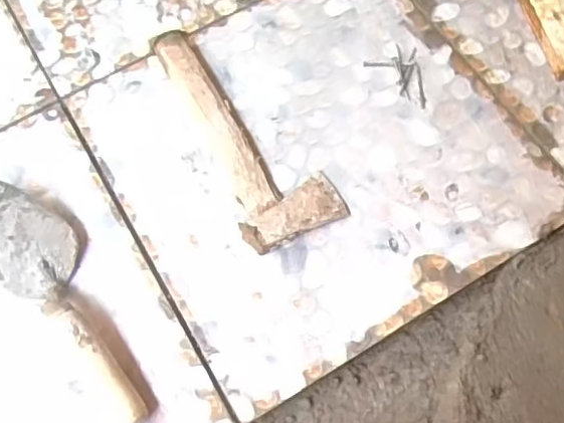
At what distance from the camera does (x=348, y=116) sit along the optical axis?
0.655 metres

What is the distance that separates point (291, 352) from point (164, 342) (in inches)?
4.66

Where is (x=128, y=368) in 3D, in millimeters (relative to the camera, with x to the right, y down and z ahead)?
(-140, 142, 554)

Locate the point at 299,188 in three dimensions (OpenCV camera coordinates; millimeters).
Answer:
(17, -23, 612)

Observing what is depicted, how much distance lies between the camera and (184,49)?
0.661 m

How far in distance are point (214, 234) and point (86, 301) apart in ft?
0.451

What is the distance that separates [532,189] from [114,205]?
424 mm

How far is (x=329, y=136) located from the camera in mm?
648

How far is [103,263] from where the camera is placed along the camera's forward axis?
1.971 ft

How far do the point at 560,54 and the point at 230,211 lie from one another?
0.388 meters

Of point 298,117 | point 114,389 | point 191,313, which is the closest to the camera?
point 114,389

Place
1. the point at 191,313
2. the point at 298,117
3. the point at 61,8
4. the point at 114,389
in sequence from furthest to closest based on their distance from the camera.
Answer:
the point at 61,8 → the point at 298,117 → the point at 191,313 → the point at 114,389

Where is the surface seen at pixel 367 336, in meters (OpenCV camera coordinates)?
(0.079, 0.115, 0.565)

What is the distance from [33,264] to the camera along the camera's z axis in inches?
23.03

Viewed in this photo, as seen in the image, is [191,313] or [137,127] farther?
[137,127]

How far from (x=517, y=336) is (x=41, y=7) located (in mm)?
640

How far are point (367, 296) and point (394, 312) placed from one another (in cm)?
2.9

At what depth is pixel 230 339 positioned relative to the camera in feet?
1.869

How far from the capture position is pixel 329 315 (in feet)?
1.883

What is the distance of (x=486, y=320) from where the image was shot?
1.884 ft

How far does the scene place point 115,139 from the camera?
0.656 metres

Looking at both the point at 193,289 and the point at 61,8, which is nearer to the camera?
the point at 193,289

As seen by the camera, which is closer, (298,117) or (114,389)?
(114,389)
